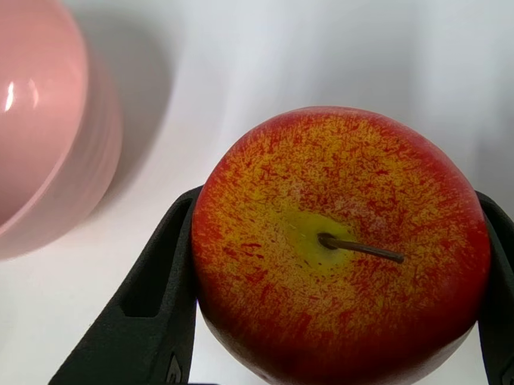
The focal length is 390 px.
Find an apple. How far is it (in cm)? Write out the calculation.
Position in the image: (294, 282)
Endpoints: (192, 252), (489, 252)
Size in the image = 489 - 192 = 297 px
Physical size ~ 7.2 cm
Depth = focal length * physical size / size in the image = 390 * 7.2 / 297 = 9.5 cm
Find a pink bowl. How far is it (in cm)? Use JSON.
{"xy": [16, 115], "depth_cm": 26.3}
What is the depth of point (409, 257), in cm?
8.8
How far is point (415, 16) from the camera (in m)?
0.284
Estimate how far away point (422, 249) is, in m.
0.088
